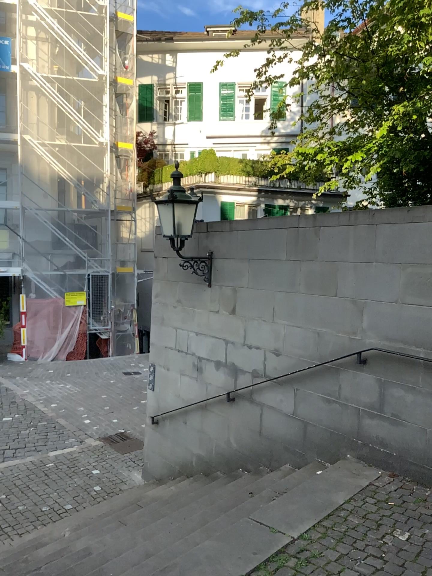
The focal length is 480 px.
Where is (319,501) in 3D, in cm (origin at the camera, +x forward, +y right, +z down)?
(330, 71, 150)

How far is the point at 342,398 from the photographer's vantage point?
13.2 feet

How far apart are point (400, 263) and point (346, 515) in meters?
1.81

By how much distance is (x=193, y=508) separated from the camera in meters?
3.55

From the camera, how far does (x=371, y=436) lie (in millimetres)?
3793

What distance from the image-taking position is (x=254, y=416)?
477 cm

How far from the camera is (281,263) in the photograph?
15.2 ft

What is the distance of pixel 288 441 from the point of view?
445 cm

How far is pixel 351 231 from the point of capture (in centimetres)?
402

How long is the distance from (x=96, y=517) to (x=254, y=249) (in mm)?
2900

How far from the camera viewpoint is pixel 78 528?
4.35m

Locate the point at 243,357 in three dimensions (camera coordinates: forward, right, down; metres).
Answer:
(5.00, 0.29, 0.79)

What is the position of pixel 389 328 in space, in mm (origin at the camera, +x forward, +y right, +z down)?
(3715, 1340, 360)

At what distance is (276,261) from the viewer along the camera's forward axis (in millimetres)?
4688

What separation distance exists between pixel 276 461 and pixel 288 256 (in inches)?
75.2

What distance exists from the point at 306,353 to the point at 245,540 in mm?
1874
